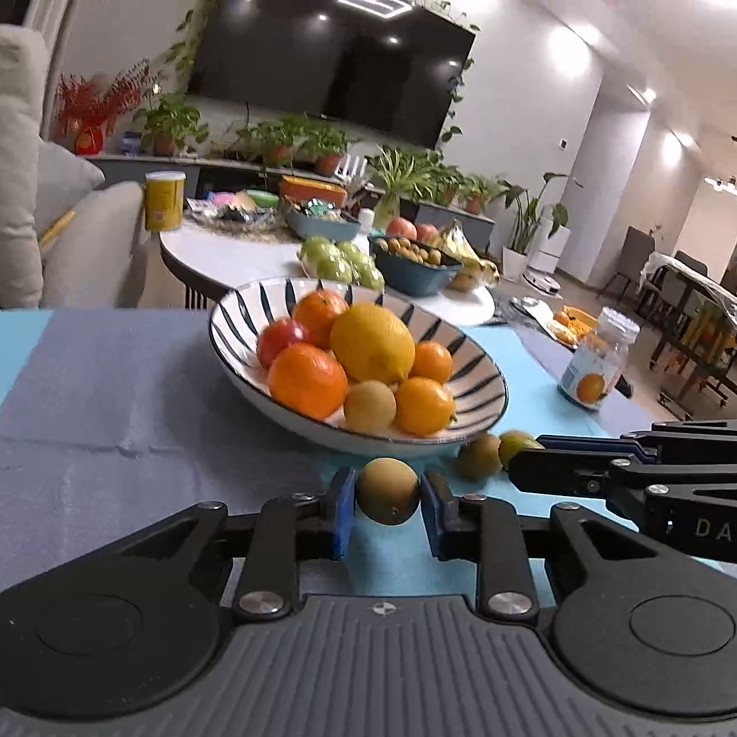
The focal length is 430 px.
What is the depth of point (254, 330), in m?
0.267
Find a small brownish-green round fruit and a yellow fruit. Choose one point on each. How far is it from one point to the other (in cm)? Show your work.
Small brownish-green round fruit: pixel (388, 495), depth: about 14.7 cm
Yellow fruit: pixel (369, 407), depth: about 21.2 cm
Difference in the image plane: about 2.8 cm
Depth difference = 21.2 - 14.7 = 6.5 cm
Total distance = sqrt(difference in the image plane^2 + depth difference^2) = sqrt(2.8^2 + 6.5^2) = 7.1 cm
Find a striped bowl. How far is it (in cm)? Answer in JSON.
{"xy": [240, 316], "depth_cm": 25.6}
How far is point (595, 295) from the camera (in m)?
4.180
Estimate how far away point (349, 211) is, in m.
1.199
